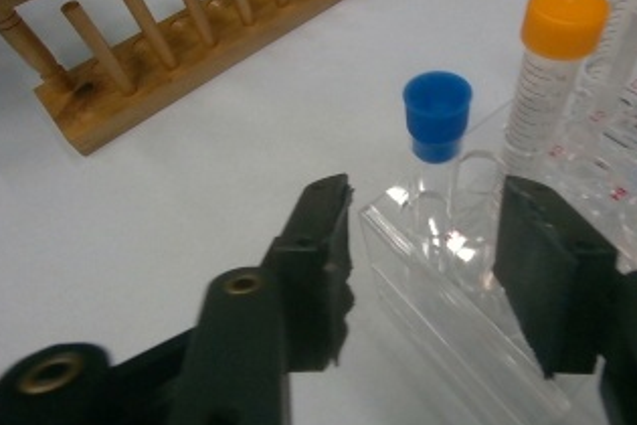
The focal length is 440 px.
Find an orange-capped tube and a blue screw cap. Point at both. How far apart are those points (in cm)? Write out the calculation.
Orange-capped tube: at (569, 7), depth ≈ 11.2 cm
Blue screw cap: at (437, 92), depth ≈ 10.5 cm
Offset in the image plane ≈ 4.2 cm
Depth offset = 11.2 − 10.5 = 0.7 cm
Distance = √(offset in the image plane² + depth offset²) = √(4.2² + 0.7²) = 4.3 cm
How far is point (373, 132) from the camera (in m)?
0.256
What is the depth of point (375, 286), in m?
0.202
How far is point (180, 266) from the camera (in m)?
0.216
